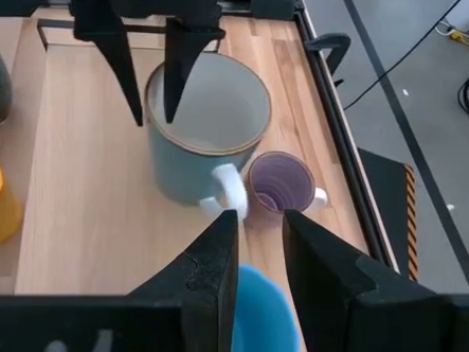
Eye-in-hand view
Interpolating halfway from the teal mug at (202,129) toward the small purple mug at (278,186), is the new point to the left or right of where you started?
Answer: right
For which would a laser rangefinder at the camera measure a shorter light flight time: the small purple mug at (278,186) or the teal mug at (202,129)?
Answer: the teal mug
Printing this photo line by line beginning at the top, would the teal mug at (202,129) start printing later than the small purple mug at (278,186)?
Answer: no
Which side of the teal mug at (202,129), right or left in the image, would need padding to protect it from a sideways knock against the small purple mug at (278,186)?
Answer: right
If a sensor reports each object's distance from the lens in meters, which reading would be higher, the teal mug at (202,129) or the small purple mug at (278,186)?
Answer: the small purple mug
